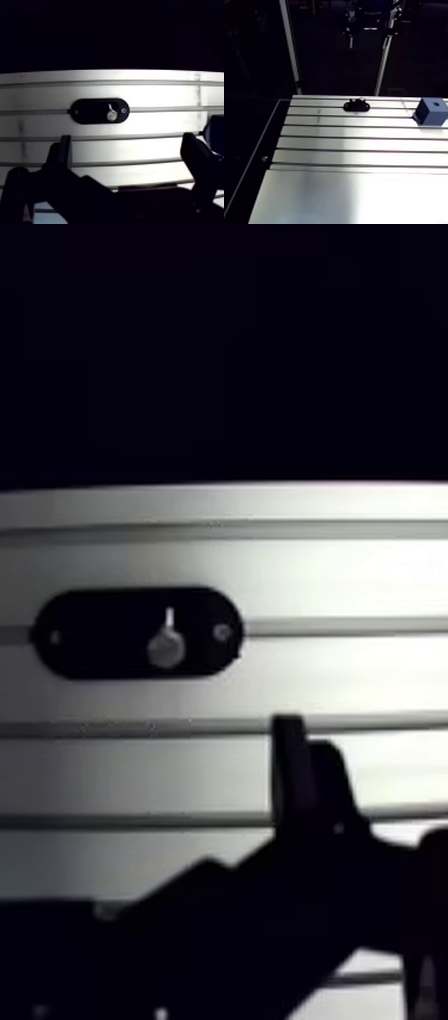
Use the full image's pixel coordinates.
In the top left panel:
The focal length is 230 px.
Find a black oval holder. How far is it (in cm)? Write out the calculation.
Pixel: (86, 111)
Endpoints: (68, 111), (129, 111)
Span in pixels = 129 - 68 = 61 px
Actual span ≈ 10.9 cm
Distance from the camera = focal length * actual span / span in pixels = 230 * 10.9 / 61 = 41.1 cm
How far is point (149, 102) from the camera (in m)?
0.412
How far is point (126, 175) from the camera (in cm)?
42.5
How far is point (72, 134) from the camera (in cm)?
41.6
